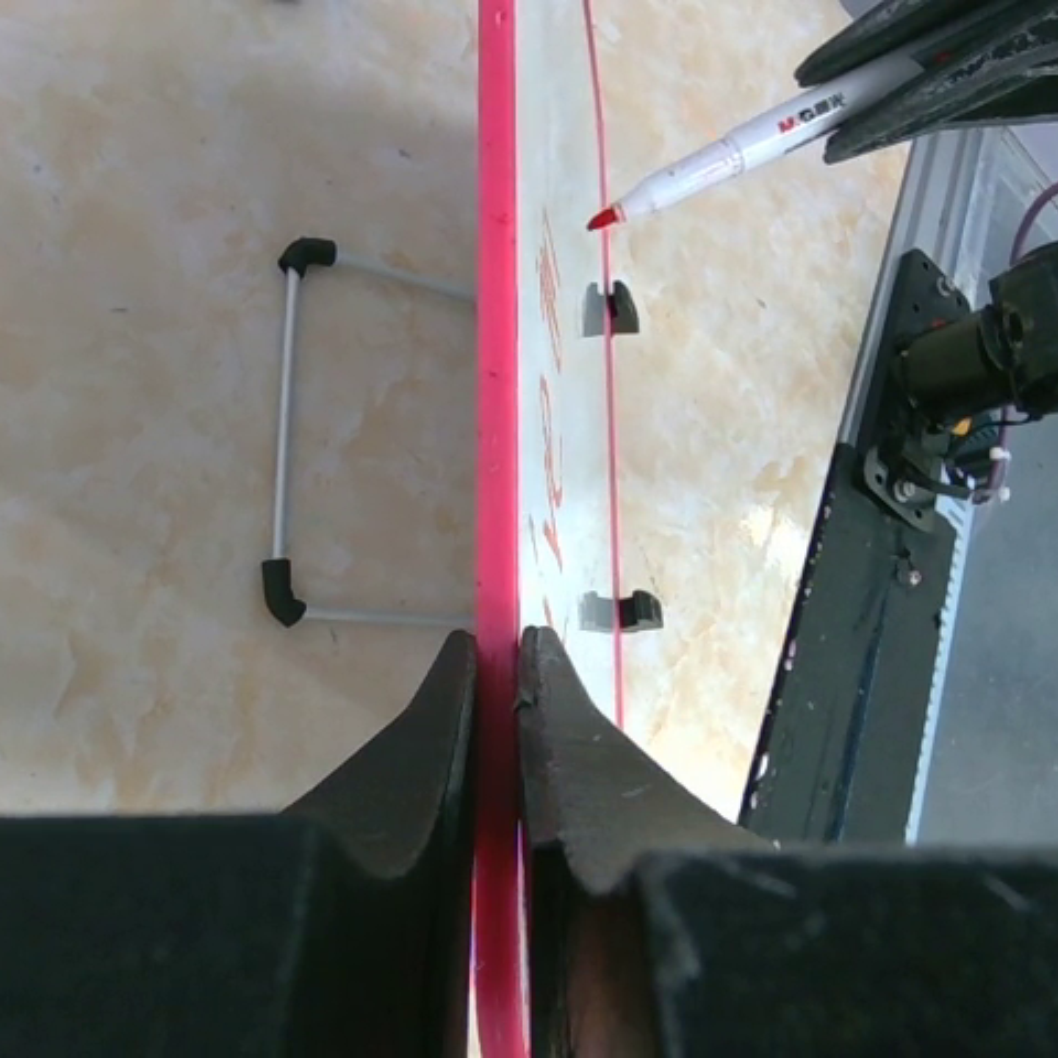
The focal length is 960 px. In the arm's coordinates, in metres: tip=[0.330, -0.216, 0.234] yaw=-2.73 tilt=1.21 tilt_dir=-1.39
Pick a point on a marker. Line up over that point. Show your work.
Marker: at (754, 150)
Spot straight below the gripper: (178, 729)
Offset right in the image ≈ 0.060 m
Offset up in the image ≈ 0.113 m
Image right, in the arm's axes = (cos(yaw), sin(yaw)) = (cos(-2.73), sin(-2.73)) = (-0.916, -0.400)
Image up, in the arm's axes = (-sin(yaw), cos(yaw)) = (0.400, -0.916)
Move = offset right × image right + offset up × image up = 0.060 × (-0.916, -0.400) + 0.113 × (0.400, -0.916) = (-0.010, -0.128) m
New position = tip + move = (0.330, -0.216) + (-0.010, -0.128) = (0.320, -0.344) m
Length of the move = √((-0.010)² + (-0.128)²) = 0.128 m
Lined up already (within 0.02 m)? 0.128 ≥ 0.02, so no
